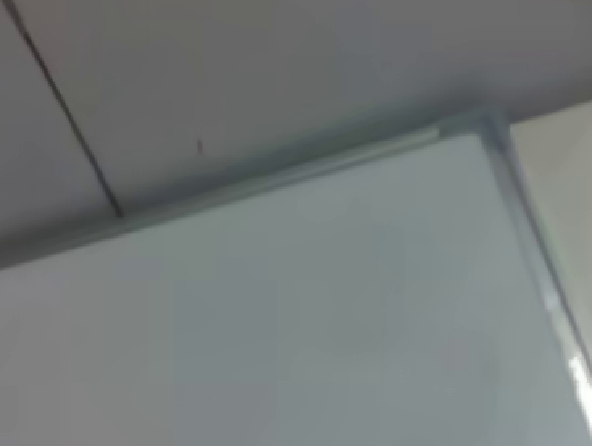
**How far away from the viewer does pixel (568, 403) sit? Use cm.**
54.5 cm, roughly.

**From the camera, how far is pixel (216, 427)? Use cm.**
Roughly 59.6 cm from the viewpoint.

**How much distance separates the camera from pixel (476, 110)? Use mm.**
The camera is 732 mm from pixel (476, 110).

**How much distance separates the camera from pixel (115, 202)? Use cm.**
That's 74.3 cm.

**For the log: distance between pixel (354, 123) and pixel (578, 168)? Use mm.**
~169 mm

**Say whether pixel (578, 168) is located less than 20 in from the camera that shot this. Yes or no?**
No

